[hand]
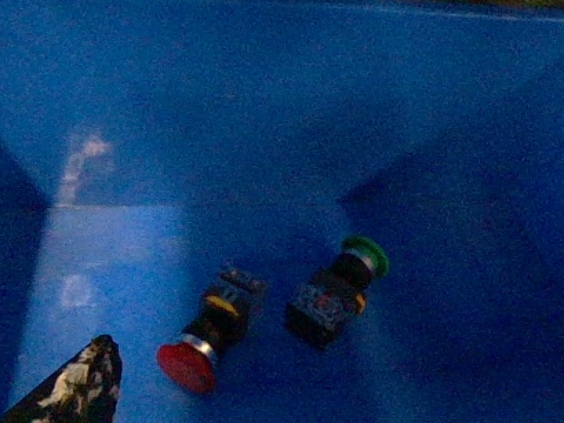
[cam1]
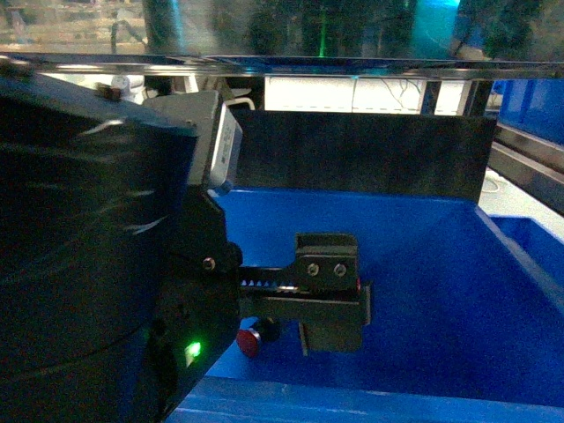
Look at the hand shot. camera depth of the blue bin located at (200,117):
14.9 inches
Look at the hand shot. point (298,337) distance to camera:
14.2 inches
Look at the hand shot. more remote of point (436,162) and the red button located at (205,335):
point (436,162)
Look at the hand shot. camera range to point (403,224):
17.4 inches
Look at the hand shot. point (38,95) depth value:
13.8 inches
